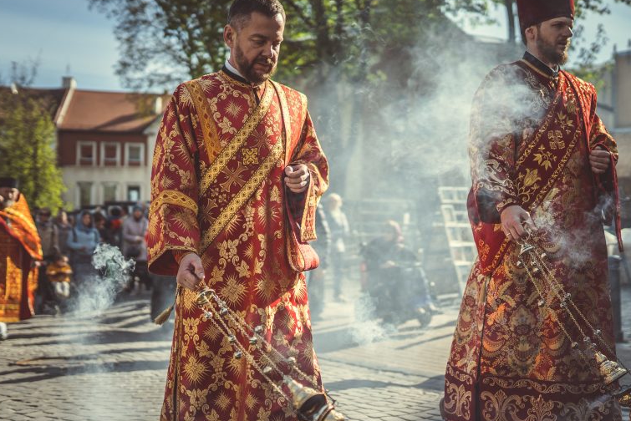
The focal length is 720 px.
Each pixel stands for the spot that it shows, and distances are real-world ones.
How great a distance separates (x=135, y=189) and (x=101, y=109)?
642 centimetres

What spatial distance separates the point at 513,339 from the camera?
3273 millimetres

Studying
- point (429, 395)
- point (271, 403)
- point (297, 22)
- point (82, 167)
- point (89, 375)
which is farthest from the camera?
point (82, 167)

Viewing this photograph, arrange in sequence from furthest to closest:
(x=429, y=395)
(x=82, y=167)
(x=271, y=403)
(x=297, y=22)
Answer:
1. (x=82, y=167)
2. (x=297, y=22)
3. (x=429, y=395)
4. (x=271, y=403)

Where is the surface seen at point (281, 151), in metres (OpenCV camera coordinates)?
(-0.15, -0.25, 3.05)

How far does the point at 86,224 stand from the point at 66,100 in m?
43.0

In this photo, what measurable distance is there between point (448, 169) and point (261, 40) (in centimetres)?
1114

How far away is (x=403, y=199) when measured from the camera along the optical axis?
16884 millimetres

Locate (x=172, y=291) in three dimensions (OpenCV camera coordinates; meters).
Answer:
(-1.92, 1.09, 9.68)

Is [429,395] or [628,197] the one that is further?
[628,197]

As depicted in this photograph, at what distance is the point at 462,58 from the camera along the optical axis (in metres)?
14.9

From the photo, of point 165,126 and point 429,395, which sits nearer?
point 165,126

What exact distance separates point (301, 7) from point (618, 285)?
13.6m

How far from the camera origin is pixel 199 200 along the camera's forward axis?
2.96 m

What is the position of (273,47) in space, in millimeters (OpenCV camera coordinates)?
(-174, -683, 2993)

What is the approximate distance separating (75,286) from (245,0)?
1107 centimetres

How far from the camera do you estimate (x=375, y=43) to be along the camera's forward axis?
17546 mm

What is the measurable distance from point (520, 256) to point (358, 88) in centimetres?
1521

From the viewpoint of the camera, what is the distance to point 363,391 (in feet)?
18.8

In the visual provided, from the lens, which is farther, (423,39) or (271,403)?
(423,39)

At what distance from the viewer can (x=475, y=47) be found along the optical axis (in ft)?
50.5

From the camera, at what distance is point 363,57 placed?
1760cm

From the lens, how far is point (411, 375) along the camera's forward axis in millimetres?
6421
